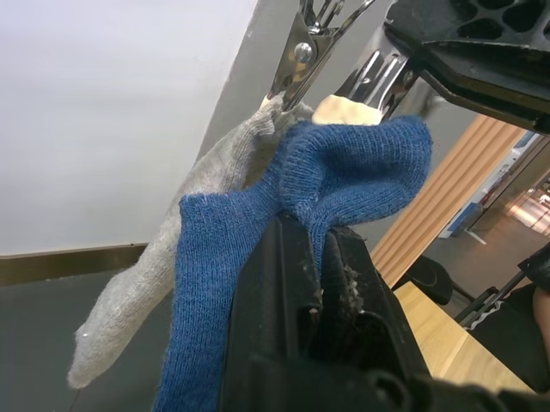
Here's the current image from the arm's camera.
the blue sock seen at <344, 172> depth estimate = 9.4 cm
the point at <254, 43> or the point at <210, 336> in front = the point at <210, 336>
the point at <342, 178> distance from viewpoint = 9.5 cm
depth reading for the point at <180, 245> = 9.8 cm
